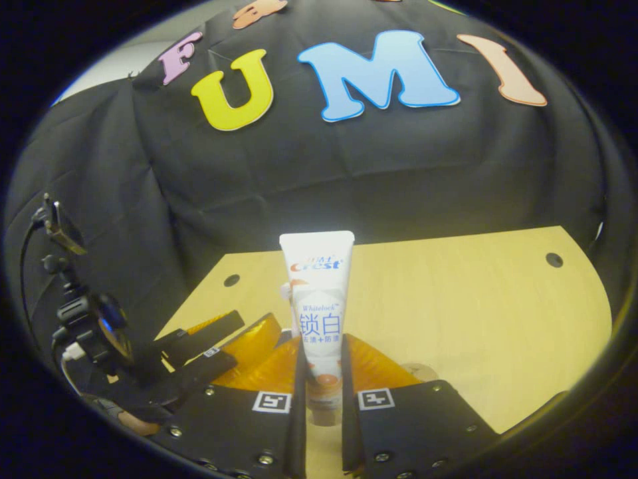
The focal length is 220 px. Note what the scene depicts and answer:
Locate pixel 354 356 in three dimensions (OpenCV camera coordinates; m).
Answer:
(0.020, 0.076, 0.104)

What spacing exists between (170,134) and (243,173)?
1.455ft

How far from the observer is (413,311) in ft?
1.088

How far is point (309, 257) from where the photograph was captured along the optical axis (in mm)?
106

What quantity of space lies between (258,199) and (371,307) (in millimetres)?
508

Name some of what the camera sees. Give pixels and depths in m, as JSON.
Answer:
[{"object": "toothpaste tube", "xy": [318, 313], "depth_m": 0.108}]

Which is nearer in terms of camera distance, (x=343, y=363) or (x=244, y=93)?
(x=343, y=363)

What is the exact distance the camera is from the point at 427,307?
330 mm

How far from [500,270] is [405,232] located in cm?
30.1

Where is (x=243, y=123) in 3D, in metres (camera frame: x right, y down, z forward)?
(-0.230, -0.404, 0.531)

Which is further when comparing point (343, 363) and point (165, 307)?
point (165, 307)

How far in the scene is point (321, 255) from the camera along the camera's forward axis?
0.344 ft

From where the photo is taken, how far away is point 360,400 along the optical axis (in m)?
0.059

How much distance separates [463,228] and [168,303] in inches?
47.96

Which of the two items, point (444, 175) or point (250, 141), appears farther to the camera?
point (250, 141)

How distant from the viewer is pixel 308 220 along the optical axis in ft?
2.156

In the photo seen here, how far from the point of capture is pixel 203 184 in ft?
2.284

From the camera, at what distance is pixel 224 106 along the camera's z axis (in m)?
0.509
